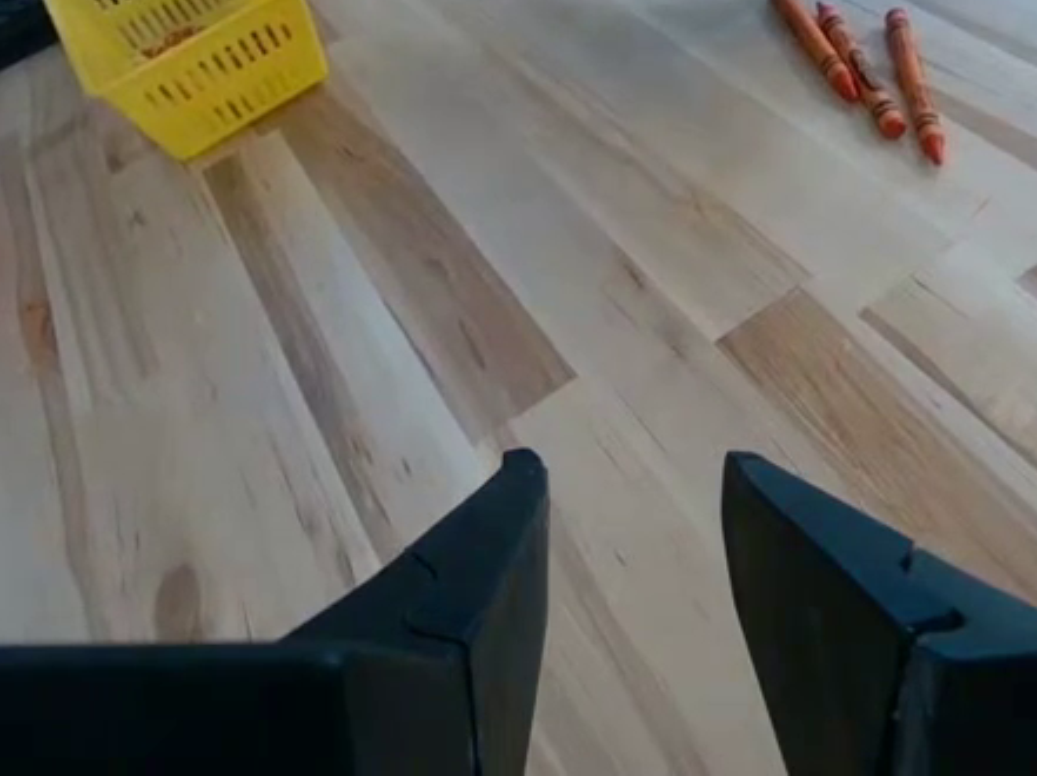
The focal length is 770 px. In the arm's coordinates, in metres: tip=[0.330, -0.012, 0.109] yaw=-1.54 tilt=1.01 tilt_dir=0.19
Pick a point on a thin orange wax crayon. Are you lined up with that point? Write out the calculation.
Thin orange wax crayon: at (786, 3)
Where the gripper would land if lowered vertically: (727, 679)
Offset right in the image ≈ 0.062 m
Offset up in the image ≈ 0.284 m
Image right, in the arm's axes = (cos(yaw), sin(yaw)) = (cos(-1.54), sin(-1.54)) = (0.031, -1.000)
Image up, in the arm's axes = (-sin(yaw), cos(yaw)) = (1.000, 0.031)
Move = offset right · image right + offset up · image up = 0.062 · (0.031, -1.000) + 0.284 · (1.000, 0.031) = (0.286, -0.053) m
Target = tip + move = (0.330, -0.012) + (0.286, -0.053) = (0.616, -0.065) m
Distance to move = √(0.286² + (-0.053)²) = 0.291 m
Lined up (within 0.02 m)? 0.291 ≥ 0.02, so no
